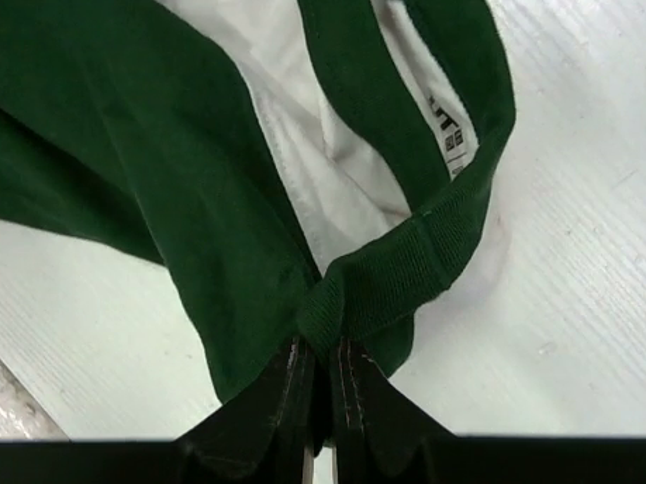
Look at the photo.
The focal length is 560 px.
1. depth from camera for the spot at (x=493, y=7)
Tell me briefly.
Close to 0.206 meters.
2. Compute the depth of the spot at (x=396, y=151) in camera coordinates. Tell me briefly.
0.192 meters from the camera.
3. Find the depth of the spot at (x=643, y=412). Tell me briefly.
It's roughly 0.215 meters from the lens.
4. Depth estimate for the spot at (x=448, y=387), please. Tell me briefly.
0.231 meters from the camera.
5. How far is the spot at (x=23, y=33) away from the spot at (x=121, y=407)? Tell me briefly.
Estimated: 0.172 meters.
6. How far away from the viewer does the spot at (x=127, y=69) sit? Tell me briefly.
0.196 meters or so.
